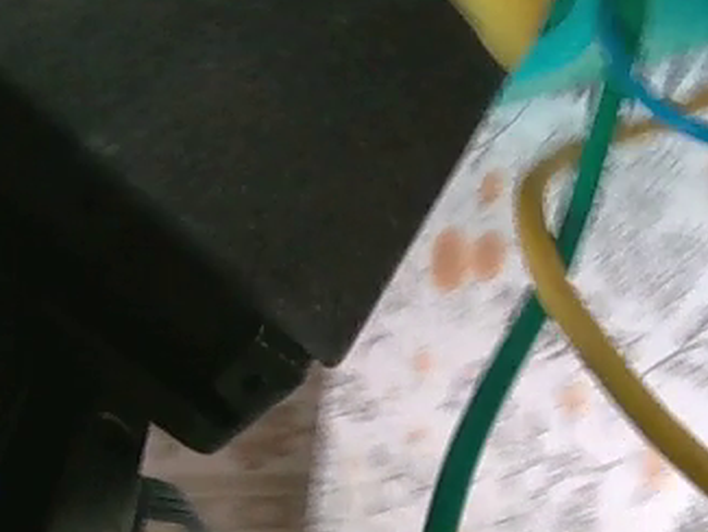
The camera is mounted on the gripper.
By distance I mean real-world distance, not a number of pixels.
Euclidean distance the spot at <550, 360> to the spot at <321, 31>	376 mm
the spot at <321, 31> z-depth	67 mm
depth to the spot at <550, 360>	423 mm
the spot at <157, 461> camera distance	673 mm
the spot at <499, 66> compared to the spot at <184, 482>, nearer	The spot at <499, 66>
